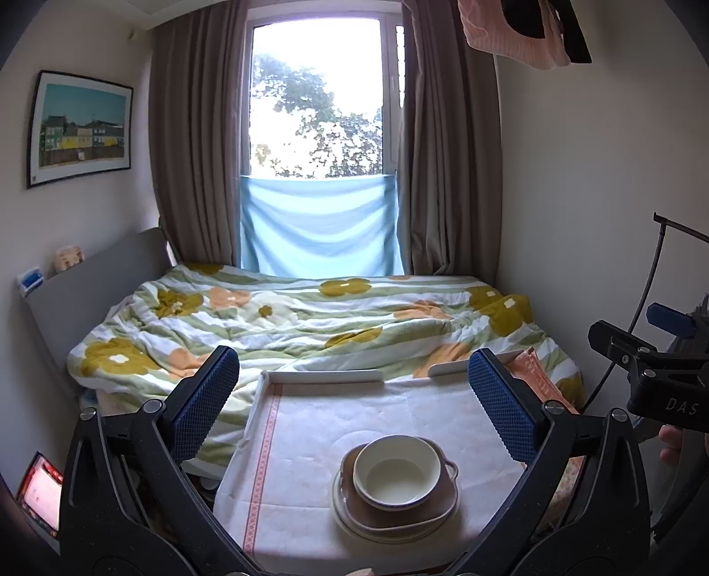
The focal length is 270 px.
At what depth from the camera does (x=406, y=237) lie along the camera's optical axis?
1.795 metres

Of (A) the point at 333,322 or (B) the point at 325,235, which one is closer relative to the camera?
(A) the point at 333,322

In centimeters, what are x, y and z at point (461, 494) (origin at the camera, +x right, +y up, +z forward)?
(17.8, -37.1, 32.5)

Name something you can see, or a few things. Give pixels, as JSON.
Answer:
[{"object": "bowl", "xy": [398, 471]}, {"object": "plates", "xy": [390, 516]}]

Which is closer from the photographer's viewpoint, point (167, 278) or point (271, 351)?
point (271, 351)

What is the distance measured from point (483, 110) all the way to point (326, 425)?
1.840 m

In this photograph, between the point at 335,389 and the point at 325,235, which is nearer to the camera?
the point at 335,389

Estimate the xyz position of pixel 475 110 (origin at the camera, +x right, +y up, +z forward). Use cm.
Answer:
(74.9, 103.4, 136.9)

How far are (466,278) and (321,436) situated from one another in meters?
1.443

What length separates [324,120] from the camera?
1644 mm

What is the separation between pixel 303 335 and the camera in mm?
1139

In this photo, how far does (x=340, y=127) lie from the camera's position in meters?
1.666

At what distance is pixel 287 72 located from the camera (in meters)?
1.498

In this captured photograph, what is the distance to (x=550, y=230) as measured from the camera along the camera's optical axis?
1.116 metres

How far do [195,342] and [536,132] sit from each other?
6.467 feet

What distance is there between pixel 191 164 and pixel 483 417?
204.9 cm

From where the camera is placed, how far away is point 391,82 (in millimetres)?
1516

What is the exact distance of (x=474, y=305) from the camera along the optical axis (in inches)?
51.36
